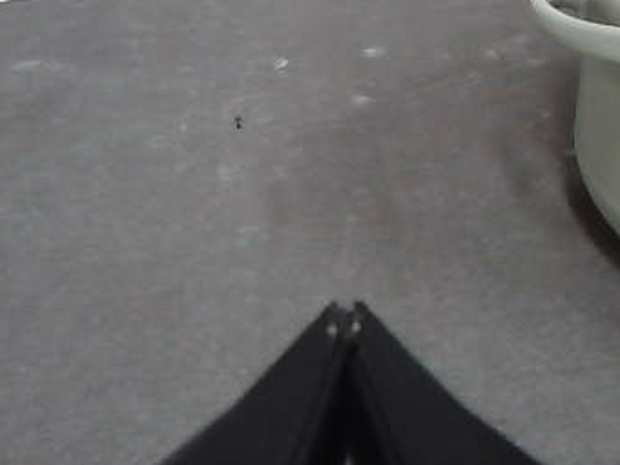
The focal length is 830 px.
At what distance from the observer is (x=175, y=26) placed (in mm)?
647

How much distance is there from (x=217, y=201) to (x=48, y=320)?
0.347 ft

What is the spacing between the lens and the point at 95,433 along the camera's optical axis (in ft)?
1.06

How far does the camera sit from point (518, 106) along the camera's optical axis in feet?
1.59

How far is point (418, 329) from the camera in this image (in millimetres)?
345

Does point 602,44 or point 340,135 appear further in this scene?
point 340,135

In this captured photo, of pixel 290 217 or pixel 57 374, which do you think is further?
pixel 290 217

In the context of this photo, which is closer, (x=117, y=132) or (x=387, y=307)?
(x=387, y=307)

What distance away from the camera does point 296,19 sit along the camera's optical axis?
2.081ft

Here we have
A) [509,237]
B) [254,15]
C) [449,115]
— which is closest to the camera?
[509,237]

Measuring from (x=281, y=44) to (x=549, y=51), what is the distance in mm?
191

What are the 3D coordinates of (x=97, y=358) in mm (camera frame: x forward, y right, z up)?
(355, -88, -52)

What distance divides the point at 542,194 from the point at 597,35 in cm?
15.0

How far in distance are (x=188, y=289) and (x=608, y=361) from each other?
18.3 centimetres

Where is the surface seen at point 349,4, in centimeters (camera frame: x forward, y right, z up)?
(64.3, 3.1, 18.1)

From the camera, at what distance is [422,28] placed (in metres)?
0.59

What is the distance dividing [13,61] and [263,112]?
0.23m

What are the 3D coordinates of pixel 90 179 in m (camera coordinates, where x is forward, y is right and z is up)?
(0.472, -0.124, 0.030)

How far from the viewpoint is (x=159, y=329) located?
36.4 cm

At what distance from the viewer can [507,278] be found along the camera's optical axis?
36.4cm

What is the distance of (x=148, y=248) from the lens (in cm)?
41.2

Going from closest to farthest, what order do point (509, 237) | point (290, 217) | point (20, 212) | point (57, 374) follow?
1. point (57, 374)
2. point (509, 237)
3. point (290, 217)
4. point (20, 212)

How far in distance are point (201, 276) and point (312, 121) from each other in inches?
5.85
